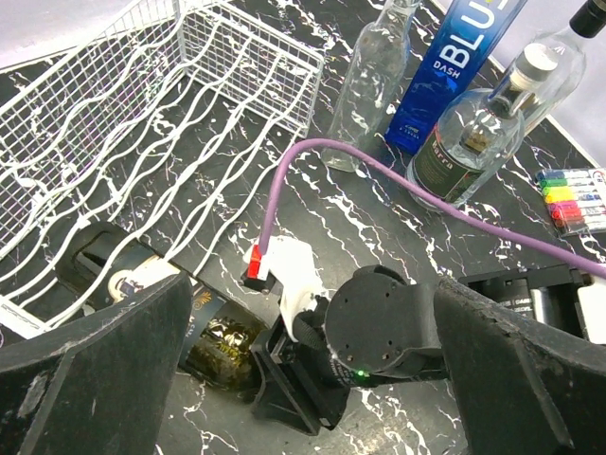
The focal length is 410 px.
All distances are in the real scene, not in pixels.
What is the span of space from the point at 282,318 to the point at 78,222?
0.294 meters

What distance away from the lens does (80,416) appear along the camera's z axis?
0.266 feet

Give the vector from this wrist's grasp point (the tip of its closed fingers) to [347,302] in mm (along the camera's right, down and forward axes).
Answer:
(24, 26, 95)

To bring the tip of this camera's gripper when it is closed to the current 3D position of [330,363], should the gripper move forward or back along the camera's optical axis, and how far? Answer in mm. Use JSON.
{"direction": "forward", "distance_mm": 163}

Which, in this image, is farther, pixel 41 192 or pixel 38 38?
pixel 38 38

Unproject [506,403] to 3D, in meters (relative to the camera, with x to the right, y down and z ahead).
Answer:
(0.046, 0.040, 0.090)

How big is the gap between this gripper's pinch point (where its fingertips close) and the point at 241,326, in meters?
0.243

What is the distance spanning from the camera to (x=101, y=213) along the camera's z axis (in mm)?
488

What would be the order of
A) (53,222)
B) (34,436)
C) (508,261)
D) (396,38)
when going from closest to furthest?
(34,436)
(396,38)
(53,222)
(508,261)

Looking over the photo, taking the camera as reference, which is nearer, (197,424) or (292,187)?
(197,424)

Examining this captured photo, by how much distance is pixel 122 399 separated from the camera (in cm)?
9.8

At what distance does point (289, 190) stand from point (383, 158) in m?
0.147

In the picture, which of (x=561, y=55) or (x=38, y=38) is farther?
(x=38, y=38)

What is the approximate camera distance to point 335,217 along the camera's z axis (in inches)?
20.83

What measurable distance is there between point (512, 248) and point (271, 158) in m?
0.350

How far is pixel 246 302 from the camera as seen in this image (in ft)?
1.536

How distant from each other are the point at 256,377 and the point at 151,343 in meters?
0.272

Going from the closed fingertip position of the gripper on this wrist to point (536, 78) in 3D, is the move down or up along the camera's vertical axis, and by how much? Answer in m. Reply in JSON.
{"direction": "up", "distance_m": 0.155}

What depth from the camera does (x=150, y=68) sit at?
22.98 inches

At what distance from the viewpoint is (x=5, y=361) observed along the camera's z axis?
71 mm

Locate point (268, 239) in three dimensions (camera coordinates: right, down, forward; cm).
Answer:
(-2.6, 0.9, 31.2)

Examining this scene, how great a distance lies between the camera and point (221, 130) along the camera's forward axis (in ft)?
1.834

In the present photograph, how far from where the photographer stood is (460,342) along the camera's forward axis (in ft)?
0.393

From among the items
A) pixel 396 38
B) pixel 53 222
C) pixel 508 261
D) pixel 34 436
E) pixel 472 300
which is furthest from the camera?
pixel 508 261

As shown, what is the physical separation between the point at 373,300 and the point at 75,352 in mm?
177

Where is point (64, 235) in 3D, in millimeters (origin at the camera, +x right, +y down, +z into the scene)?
(-270, 9, 471)

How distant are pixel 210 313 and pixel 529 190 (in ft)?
1.622
